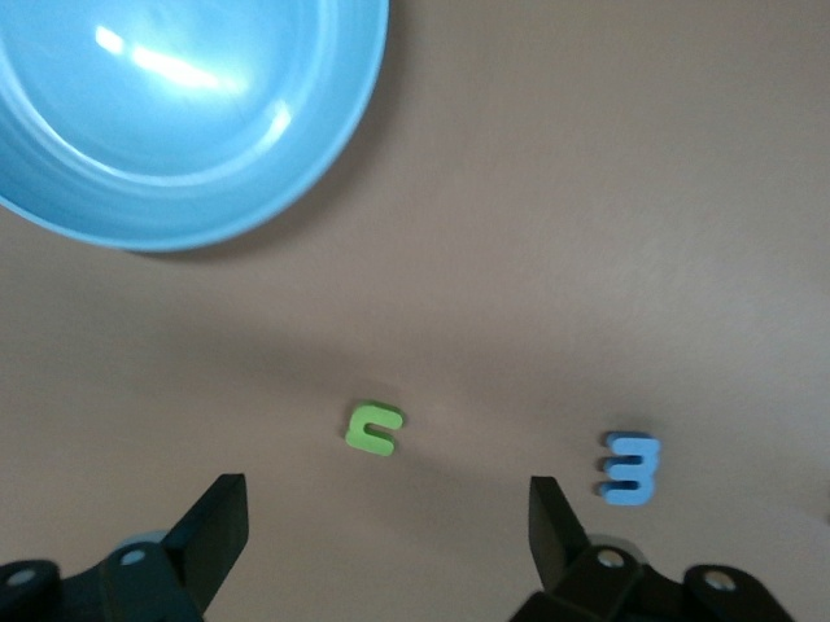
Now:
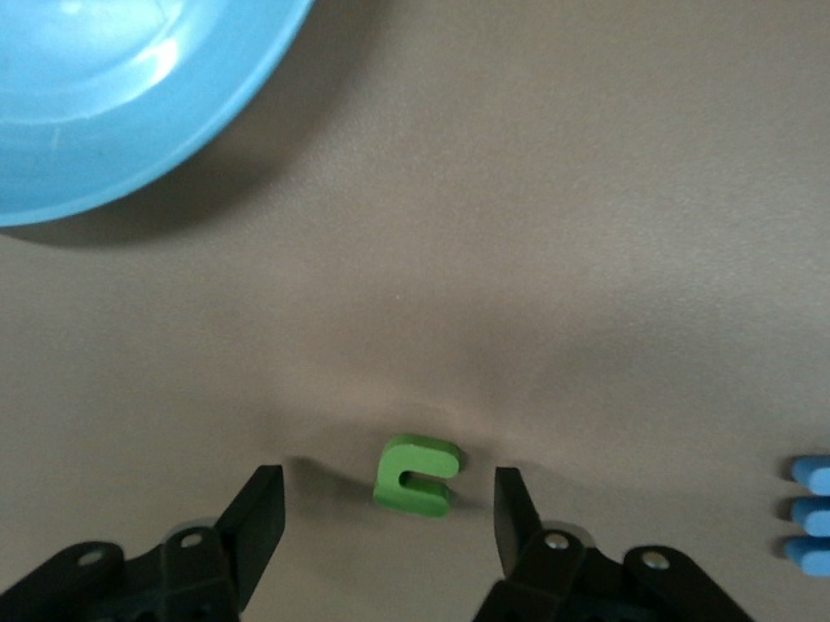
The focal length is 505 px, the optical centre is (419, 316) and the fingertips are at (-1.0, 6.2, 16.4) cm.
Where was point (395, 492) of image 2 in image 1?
[360, 436]
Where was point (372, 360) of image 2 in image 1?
[353, 351]
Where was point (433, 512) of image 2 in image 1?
[383, 451]
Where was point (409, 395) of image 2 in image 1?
[374, 376]
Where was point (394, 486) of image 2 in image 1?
[360, 432]
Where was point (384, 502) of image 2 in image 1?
[351, 441]
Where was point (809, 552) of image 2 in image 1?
[610, 490]
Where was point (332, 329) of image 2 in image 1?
[328, 329]
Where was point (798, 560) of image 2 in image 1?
[604, 495]
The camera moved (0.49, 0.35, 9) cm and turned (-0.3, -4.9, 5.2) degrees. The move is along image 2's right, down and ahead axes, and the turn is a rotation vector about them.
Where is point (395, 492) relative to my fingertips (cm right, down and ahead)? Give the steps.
In image 1: (360, 436)
Lens distortion: small
With the camera's turn undone = (360, 436) rotated by (0.3, 4.9, -5.2) degrees = (414, 435)
Parallax in y = 435 - 492 = -57 px
Pixels from centre = 435 - 316 = 119 px
Depth = (focal length × move down - pixels from centre × move ahead) / parallax = (505 × 0.35 - 119 × 9) / (-57) = (176.75 - 1071) / (-57) = -894.25 / (-57) = 15.7 cm
Right of the camera = (x - centre x) × depth / focal length = (395 - 419) × 15.7 / 505 = -0.7 cm
Down from the camera = (y - centre y) × depth / focal length = (492 - 316) × 15.7 / 505 = 5.5 cm
Offset = (right, down, depth) - fingertips = (-0.7, 5.5, 15.7) - (-1.0, 6.2, 16.4) = (0.3, -0.7, -0.7) cm
Between the fingers? yes
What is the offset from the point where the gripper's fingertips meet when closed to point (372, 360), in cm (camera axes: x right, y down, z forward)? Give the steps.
In image 1: (353, 351)
Lens distortion: small
With the camera's turn undone = (353, 351) rotated by (0.3, 4.9, -5.2) degrees = (400, 352)
Parallax in x = 400 - 372 = 28 px
Pixels from centre = 400 - 419 = -19 px
Depth = (focal length × move right - pixels from centre × move ahead) / parallax = (505 × 0.49 - (-19) × 9) / 28 = (247.45 - (-171)) / 28 = 418.45 / 28 = 14.9 cm
Right of the camera = (x - centre x) × depth / focal length = (372 - 419) × 14.9 / 505 = -1.4 cm
Down from the camera = (y - centre y) × depth / focal length = (360 - 316) × 14.9 / 505 = 1.3 cm
Offset = (right, down, depth) - fingertips = (-1.4, 1.3, 14.9) - (-1.0, 6.2, 16.4) = (-0.4, -4.9, -1.5) cm
Between the fingers? no
